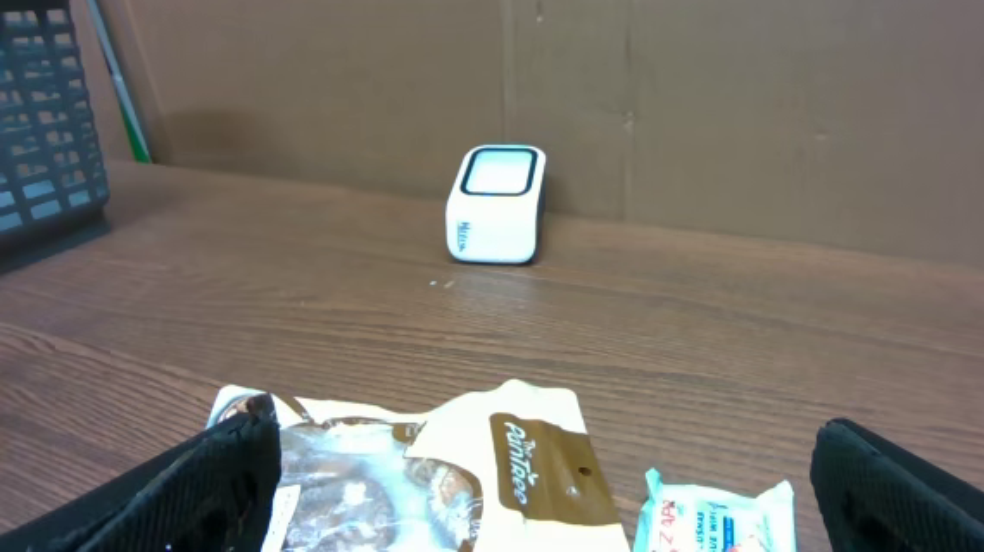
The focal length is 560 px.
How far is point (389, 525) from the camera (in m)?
0.265
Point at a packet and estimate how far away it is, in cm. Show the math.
Location: (696, 518)
Opposite edges: (641, 510), (791, 510)
Size in pixels = 791 − 641 = 150 px
Real size ≈ 7.2 cm
Distance from the camera = focal length × real size ÷ size in pixels = 560 × 7.2 ÷ 150 = 26.9 cm
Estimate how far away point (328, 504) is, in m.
0.270
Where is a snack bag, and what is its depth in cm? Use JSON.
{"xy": [470, 476], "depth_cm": 28.4}
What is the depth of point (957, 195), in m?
0.513
